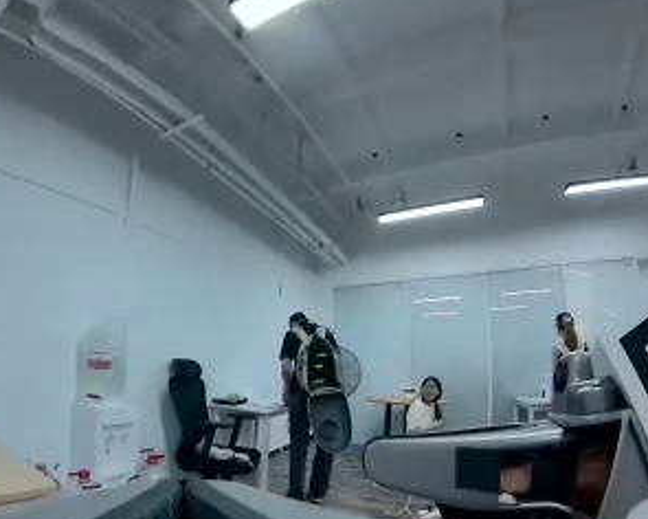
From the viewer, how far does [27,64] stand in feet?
5.46

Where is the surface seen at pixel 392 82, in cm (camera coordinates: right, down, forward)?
(88.4, -204.4, 402.4)

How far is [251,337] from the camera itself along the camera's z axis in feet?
13.10

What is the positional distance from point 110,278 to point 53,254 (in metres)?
0.50

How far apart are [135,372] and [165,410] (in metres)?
0.49

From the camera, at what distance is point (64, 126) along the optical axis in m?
1.93

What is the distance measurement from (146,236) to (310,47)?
101.96 inches

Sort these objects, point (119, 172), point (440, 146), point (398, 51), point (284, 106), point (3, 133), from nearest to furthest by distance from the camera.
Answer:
point (3, 133) → point (119, 172) → point (398, 51) → point (284, 106) → point (440, 146)

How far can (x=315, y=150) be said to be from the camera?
5.14m

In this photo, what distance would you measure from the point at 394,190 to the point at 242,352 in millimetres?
4096

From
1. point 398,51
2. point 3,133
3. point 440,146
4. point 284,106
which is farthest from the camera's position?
point 440,146

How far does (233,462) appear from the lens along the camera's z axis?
7.155 feet

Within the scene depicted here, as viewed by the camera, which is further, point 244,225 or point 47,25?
point 244,225

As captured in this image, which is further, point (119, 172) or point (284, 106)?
point (284, 106)

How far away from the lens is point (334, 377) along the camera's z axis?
2846mm

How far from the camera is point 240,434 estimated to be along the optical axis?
309.1cm

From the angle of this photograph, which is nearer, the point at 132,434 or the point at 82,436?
the point at 82,436

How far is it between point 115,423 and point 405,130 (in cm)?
500.4

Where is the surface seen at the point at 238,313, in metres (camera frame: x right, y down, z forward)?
(-0.965, 0.617, 3.780)

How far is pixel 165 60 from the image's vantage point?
9.013 ft

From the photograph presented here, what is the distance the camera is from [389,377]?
5694 mm

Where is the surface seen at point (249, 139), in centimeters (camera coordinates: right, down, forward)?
(-87.0, -155.0, 421.9)

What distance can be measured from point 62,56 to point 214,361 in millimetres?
2934
